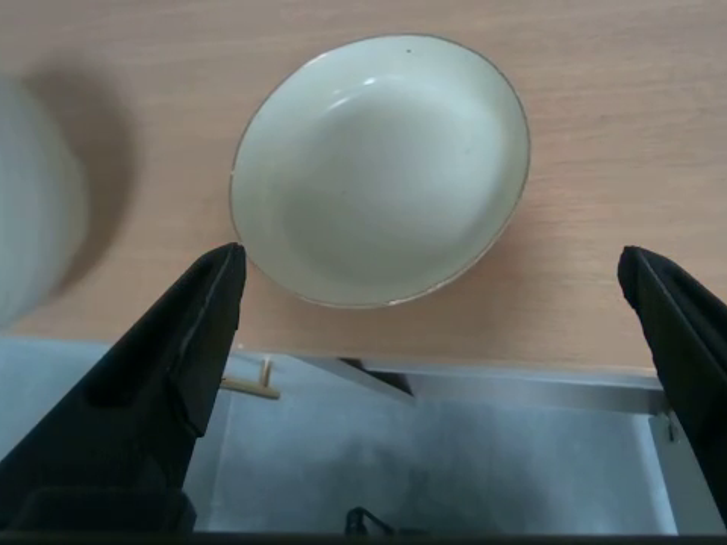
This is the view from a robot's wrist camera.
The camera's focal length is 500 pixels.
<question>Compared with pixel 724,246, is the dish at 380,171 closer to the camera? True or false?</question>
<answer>False.</answer>
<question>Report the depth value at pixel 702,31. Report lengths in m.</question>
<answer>0.214</answer>
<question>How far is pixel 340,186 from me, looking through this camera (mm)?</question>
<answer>257</answer>
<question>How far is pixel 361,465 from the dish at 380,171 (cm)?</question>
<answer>85.1</answer>
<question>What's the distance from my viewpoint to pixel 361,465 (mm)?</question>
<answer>983</answer>
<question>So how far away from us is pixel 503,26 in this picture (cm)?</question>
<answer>25.3</answer>
